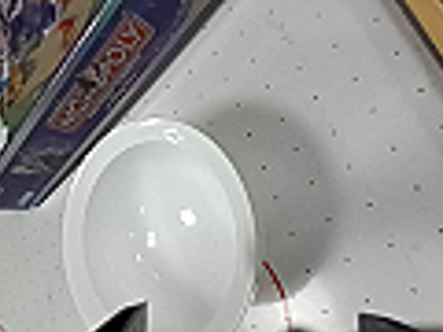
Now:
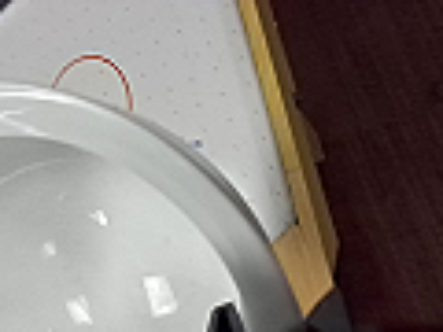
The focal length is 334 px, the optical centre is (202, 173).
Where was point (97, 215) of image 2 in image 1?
out of view
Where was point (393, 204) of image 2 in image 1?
out of view
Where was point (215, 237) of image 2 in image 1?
moved
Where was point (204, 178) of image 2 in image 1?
moved
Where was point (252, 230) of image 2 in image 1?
moved
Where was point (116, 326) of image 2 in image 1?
out of view
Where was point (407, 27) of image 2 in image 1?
out of view
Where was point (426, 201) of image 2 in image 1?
out of view
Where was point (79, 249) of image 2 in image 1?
out of view
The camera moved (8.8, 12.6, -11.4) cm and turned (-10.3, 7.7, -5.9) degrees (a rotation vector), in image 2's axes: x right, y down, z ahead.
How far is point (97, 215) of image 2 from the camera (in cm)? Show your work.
In image 1: out of view, so can't triangulate
Estimated depth ≈ 15.9 cm
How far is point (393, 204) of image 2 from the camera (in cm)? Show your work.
In image 1: out of view, so can't triangulate
Estimated depth ≈ 90.7 cm
